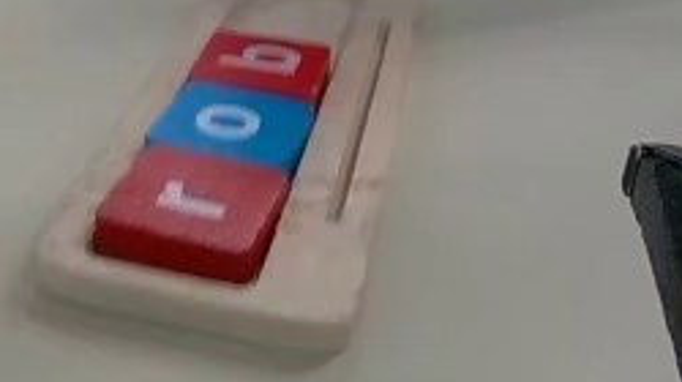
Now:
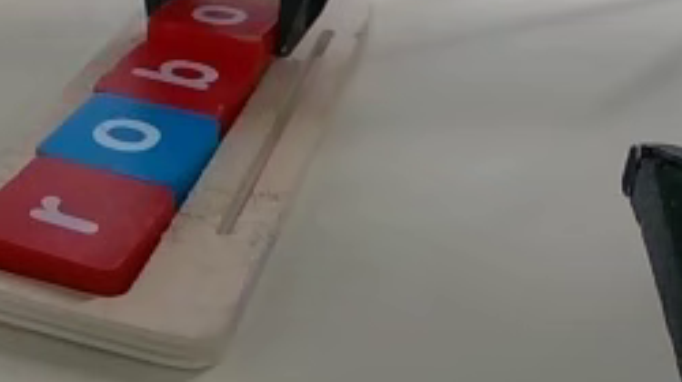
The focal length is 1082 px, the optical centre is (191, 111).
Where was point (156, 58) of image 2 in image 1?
[239, 44]
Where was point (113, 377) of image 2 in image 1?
[248, 367]
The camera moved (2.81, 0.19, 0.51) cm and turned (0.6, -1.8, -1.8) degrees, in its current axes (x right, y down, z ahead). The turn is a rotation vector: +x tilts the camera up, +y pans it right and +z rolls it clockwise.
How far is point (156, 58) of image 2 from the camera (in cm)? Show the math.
In image 1: (239, 44)
Lens distortion: small
Without the rotation = (239, 44) rotated by (-0.6, 1.8, 1.8) degrees = (275, 57)
Parallax in x = 275 - 156 = 119 px
Pixels from centre = 275 - 191 = 84 px
Depth = (focal length * move right - pixels from centre * move ahead) / parallax = (1082 * 2.81 - 84 * 0.51) / 119 = (3040.42 - 42.84) / 119 = 2997.58 / 119 = 25.2 cm
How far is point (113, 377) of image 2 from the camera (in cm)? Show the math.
In image 1: (248, 367)
Lens distortion: small
Without the rotation = (248, 367) rotated by (-0.6, 1.8, 1.8) degrees = (274, 382)
Parallax in x = 274 - 113 = 161 px
Pixels from centre = 274 - 191 = 83 px
Depth = (focal length * move right - pixels from centre * move ahead) / parallax = (1082 * 2.81 - 83 * 0.51) / 161 = (3040.42 - 42.33) / 161 = 2998.09 / 161 = 18.6 cm
